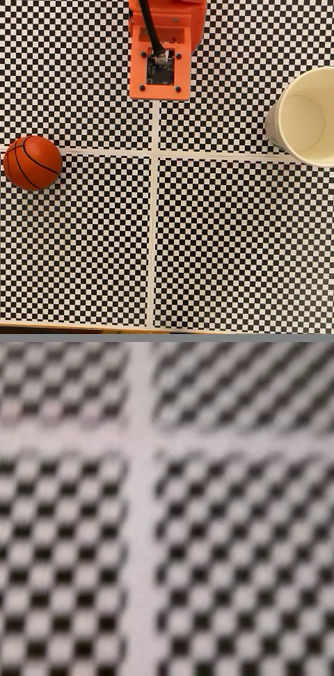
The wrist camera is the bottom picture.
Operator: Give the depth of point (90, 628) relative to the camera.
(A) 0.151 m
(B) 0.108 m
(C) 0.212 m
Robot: B
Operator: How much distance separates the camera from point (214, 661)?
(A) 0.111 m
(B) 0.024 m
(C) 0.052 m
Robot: A
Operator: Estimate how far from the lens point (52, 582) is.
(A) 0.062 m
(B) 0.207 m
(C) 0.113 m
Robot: C
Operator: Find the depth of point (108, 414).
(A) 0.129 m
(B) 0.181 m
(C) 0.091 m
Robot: A
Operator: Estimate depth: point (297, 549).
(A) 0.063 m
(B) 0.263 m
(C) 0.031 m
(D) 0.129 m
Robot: D
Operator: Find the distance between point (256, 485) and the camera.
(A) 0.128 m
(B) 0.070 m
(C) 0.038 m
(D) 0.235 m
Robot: A
